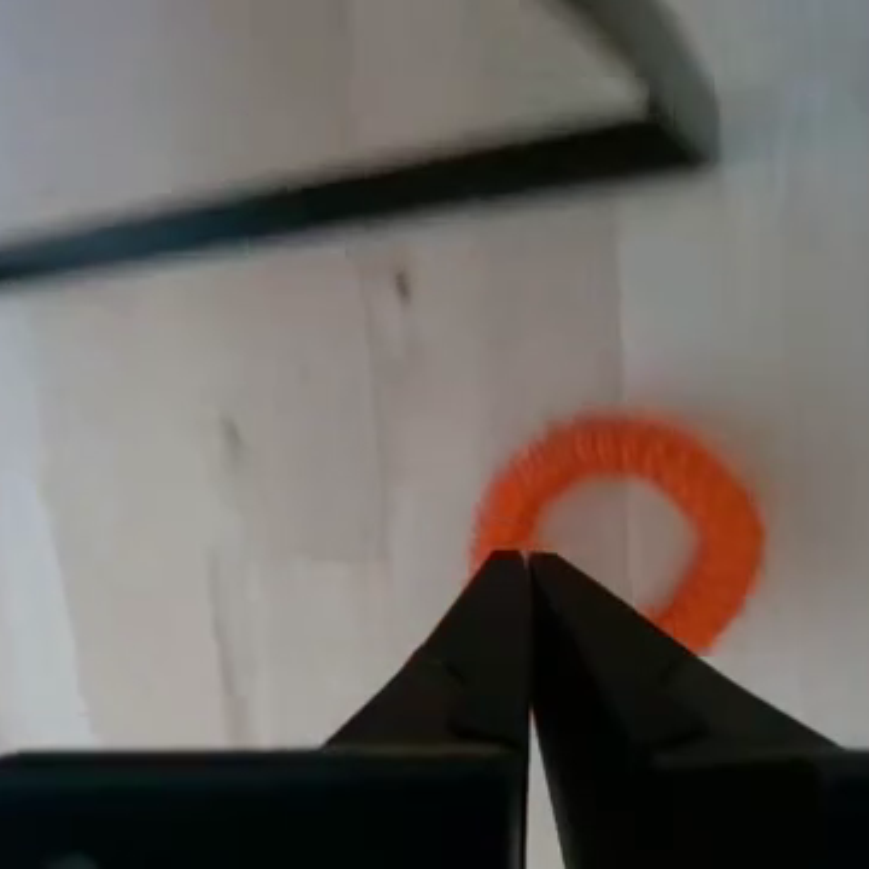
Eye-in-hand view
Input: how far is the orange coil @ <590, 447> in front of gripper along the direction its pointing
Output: 2.7 centimeters.
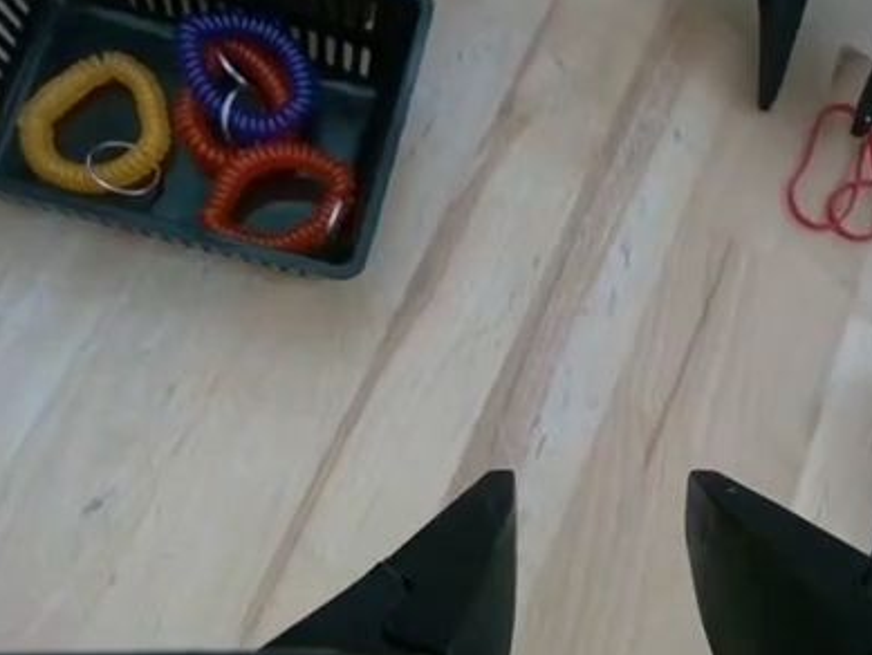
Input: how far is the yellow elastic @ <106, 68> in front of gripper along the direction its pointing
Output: 19.0 centimeters.
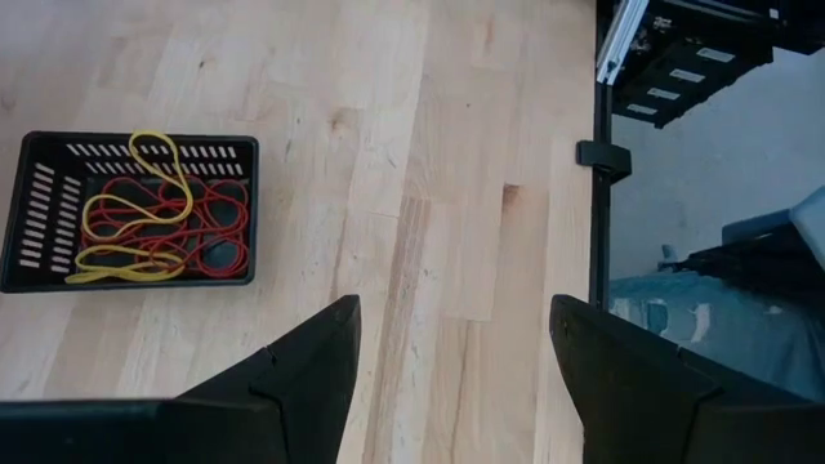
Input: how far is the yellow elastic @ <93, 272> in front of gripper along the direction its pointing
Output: 18.2 centimeters.
